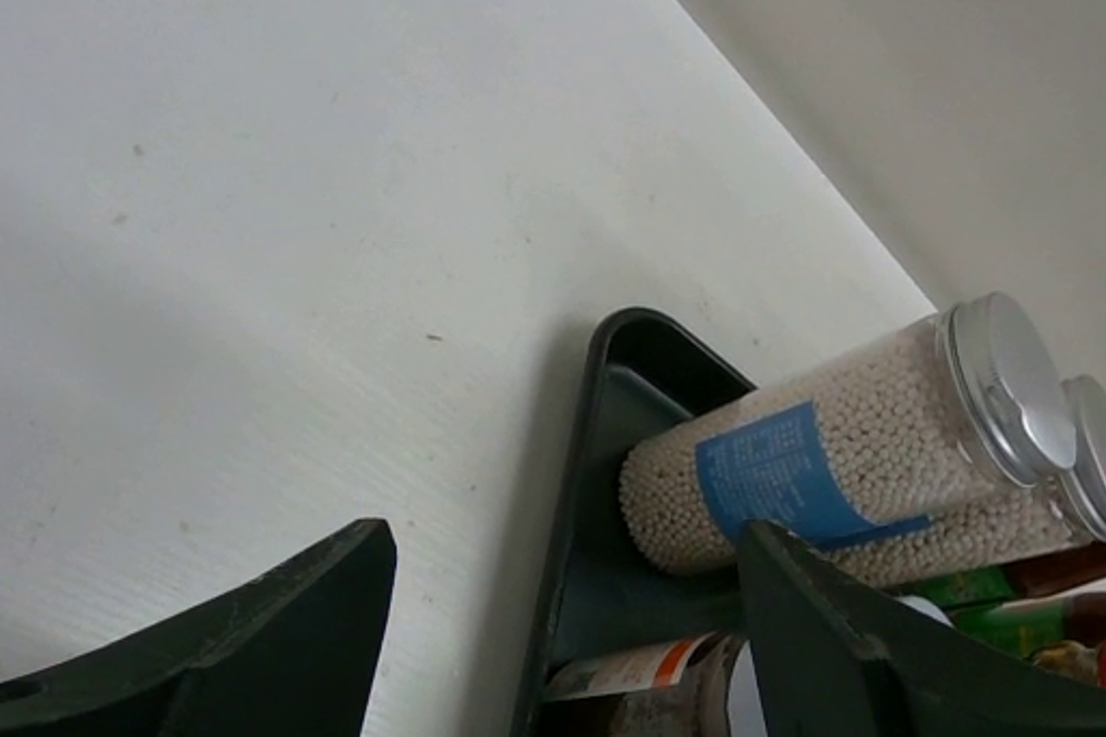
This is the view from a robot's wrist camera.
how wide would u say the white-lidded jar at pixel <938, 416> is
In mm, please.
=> Around 55mm, I'd say.
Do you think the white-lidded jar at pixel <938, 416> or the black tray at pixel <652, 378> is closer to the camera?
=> The white-lidded jar is nearer.
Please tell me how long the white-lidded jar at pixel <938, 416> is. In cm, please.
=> Somewhere around 15cm.
